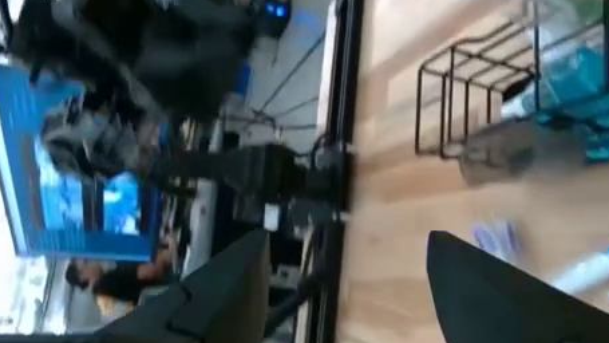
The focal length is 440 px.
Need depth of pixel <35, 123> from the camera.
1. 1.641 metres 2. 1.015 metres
2
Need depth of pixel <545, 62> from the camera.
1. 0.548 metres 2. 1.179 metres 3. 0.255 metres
3
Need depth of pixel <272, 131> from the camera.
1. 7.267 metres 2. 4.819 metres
2
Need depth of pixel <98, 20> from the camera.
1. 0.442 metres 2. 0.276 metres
2
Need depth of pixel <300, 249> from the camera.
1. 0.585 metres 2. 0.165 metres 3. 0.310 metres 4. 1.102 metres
4
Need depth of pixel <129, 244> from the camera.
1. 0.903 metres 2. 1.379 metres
2
